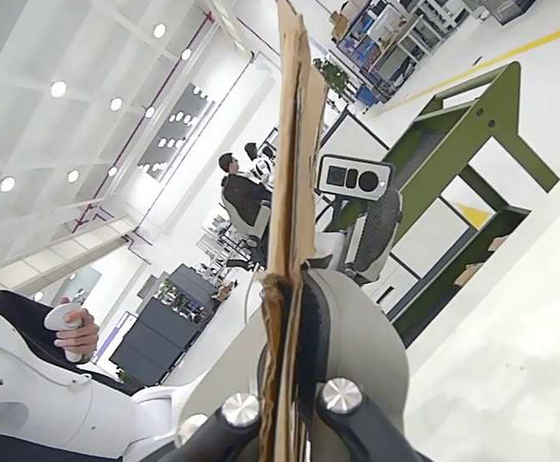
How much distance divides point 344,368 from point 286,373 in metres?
0.01

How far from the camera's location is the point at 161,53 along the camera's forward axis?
633.2cm

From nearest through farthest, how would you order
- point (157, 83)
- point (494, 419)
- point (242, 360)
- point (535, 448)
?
point (242, 360) < point (535, 448) < point (494, 419) < point (157, 83)

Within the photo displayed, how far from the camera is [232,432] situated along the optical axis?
7.6cm

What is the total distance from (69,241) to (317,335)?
6.54 metres

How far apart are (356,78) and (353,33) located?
608mm

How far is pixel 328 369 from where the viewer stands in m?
0.10

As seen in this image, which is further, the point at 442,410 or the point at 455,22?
the point at 455,22

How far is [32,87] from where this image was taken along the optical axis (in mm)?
4482

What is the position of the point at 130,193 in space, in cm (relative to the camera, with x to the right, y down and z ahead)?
(-233.6, -54.0, 640.2)

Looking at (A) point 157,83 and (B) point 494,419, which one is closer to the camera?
(B) point 494,419

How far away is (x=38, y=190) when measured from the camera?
5501 mm

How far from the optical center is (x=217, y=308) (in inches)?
209.73

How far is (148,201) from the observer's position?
627.6 centimetres

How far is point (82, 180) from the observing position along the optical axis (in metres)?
6.22

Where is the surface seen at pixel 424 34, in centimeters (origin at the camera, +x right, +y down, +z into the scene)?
(192.5, -266.9, 582.2)

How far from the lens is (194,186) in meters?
6.16

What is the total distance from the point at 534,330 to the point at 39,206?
6.41 meters

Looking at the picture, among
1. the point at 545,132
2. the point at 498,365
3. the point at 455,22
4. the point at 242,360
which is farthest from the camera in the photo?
the point at 455,22

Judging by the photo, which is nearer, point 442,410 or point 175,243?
point 442,410

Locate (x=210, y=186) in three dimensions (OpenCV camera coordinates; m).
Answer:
(-1.089, -0.620, 6.168)

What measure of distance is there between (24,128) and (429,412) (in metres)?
5.34

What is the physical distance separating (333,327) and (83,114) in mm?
6253
